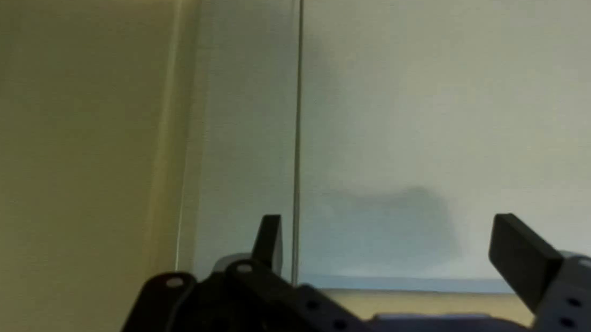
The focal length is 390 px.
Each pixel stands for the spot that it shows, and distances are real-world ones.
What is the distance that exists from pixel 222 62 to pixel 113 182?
0.315 ft

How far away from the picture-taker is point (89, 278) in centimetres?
22.0

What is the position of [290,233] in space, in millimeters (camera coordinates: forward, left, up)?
(209, 3, -36)

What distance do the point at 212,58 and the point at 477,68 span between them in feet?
0.52

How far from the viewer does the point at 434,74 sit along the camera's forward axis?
223 mm

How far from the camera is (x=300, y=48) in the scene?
0.784 ft

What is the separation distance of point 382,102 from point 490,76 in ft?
0.21

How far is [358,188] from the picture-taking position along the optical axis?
21.1cm

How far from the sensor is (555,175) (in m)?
0.20

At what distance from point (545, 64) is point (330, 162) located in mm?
134

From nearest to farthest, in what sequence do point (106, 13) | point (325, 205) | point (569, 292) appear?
point (569, 292)
point (325, 205)
point (106, 13)

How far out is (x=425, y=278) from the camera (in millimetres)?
193

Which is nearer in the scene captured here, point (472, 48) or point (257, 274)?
point (257, 274)

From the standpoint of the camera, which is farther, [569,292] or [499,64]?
[499,64]

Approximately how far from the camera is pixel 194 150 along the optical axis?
23.1cm

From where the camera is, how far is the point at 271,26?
246 mm

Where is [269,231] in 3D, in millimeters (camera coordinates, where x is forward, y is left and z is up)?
(138, 9, -23)
